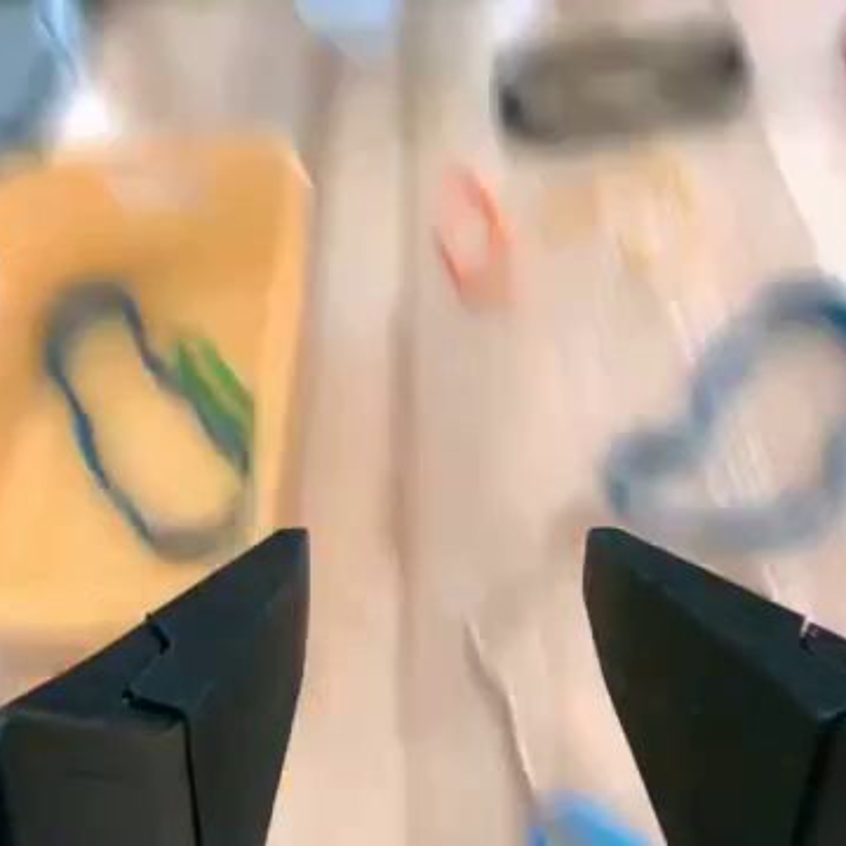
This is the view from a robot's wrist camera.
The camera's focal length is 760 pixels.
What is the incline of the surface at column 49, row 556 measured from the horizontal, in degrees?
Roughly 2°.
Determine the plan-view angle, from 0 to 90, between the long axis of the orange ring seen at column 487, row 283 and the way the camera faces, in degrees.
Roughly 6°.
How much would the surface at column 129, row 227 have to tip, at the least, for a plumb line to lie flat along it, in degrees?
Roughly 8°.
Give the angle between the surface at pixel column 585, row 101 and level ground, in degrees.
Roughly 1°.
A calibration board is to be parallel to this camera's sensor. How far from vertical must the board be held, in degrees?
Roughly 57°.
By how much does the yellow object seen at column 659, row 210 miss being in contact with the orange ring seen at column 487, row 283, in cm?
Roughly 4.9 cm.
